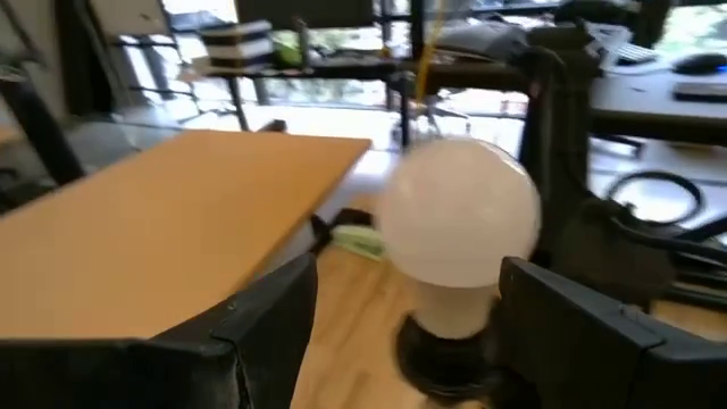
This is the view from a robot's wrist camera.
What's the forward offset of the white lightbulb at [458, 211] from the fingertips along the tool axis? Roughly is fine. 32 millimeters
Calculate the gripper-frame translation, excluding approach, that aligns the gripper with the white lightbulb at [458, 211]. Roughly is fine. 24 millimeters right, 7 millimeters up
